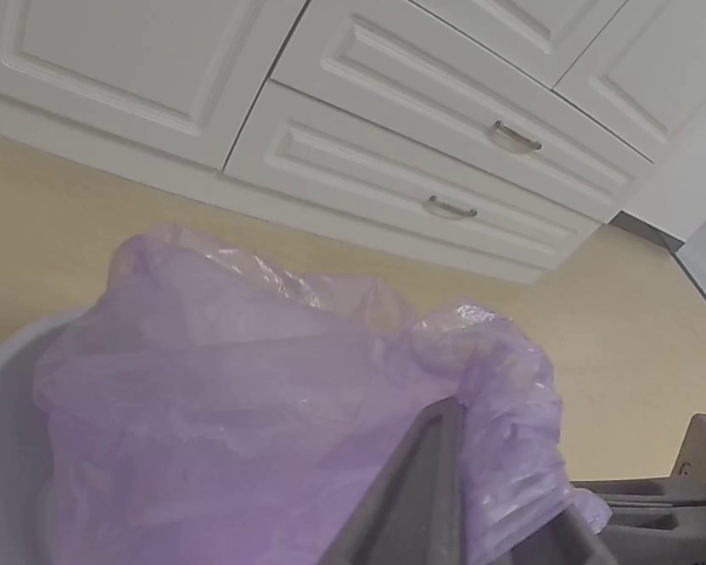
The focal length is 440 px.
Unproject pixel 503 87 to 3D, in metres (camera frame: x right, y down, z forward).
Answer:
(0.220, -0.290, 0.588)

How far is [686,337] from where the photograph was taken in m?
1.399

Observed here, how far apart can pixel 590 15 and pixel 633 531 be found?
66.1cm

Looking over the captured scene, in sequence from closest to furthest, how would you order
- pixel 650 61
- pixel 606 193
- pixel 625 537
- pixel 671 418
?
pixel 625 537 < pixel 650 61 < pixel 606 193 < pixel 671 418

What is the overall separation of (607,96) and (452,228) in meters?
0.388

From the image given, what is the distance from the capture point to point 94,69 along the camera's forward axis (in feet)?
1.696

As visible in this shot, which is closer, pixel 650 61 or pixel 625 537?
pixel 625 537

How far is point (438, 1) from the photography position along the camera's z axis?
0.480 meters

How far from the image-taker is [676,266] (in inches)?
77.16

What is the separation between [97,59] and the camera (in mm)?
506

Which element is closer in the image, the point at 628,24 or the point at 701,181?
the point at 628,24

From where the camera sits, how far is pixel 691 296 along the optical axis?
1772mm

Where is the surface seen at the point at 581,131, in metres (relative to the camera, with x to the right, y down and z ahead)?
(0.399, -0.260, 0.672)

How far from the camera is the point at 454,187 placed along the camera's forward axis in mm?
748

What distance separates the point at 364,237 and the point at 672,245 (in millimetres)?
2129

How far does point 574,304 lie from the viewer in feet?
3.719

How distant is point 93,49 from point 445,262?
74.0cm

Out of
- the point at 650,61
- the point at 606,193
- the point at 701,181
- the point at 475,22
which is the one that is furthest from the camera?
the point at 701,181

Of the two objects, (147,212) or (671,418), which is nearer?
(147,212)

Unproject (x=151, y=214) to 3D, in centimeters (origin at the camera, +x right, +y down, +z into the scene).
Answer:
(-31.3, -9.4, 66.7)

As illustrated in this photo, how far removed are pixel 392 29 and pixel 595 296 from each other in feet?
3.558

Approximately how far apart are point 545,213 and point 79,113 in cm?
84.2

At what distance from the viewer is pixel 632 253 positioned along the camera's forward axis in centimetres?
170.4
